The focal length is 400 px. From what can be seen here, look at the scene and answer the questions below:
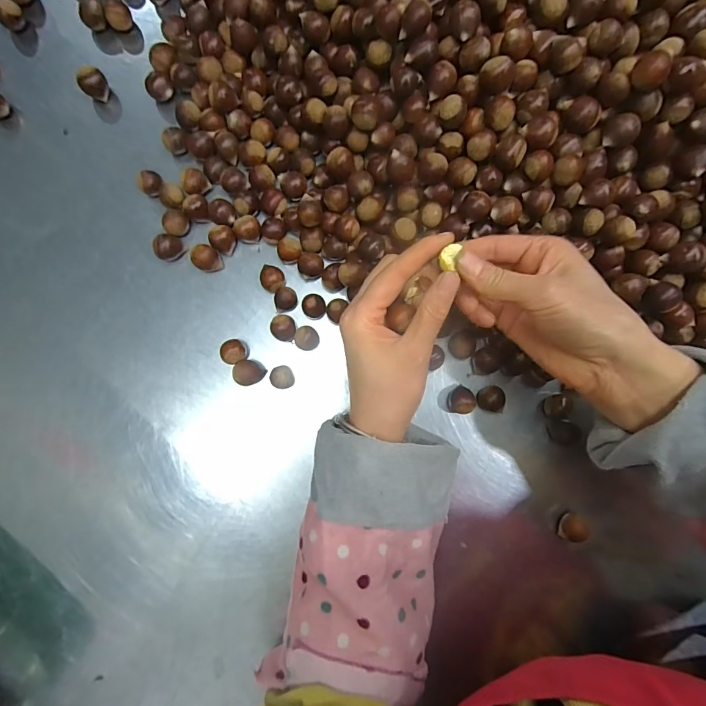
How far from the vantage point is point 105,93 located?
362 mm

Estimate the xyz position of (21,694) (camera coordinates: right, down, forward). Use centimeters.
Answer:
(-27.5, 28.3, 33.3)

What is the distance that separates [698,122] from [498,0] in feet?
0.550

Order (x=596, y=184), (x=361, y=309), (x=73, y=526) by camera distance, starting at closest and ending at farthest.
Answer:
(x=361, y=309), (x=596, y=184), (x=73, y=526)

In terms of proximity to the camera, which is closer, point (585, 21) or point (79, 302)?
point (585, 21)

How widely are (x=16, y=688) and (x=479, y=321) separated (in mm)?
480

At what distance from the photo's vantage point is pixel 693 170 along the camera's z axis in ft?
0.955

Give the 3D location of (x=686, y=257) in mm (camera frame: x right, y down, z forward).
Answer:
(253, -72, 303)

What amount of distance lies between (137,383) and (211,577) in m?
0.180

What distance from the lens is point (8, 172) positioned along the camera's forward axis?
1.227 ft

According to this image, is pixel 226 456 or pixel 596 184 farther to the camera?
pixel 226 456

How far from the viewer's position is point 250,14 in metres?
0.342

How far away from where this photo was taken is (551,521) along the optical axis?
0.361m

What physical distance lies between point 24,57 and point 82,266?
0.683 ft

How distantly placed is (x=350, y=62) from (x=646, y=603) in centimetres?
58.3

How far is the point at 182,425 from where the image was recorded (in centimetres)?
35.3

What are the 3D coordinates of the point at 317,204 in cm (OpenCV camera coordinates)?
(-3.0, -12.6, 34.1)

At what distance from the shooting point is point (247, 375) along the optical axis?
340 millimetres

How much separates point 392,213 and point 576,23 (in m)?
0.184

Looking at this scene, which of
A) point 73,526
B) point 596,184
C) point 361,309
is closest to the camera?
point 361,309

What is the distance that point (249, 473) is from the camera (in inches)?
14.12

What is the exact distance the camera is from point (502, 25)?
31.0cm

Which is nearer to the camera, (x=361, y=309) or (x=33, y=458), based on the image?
(x=361, y=309)
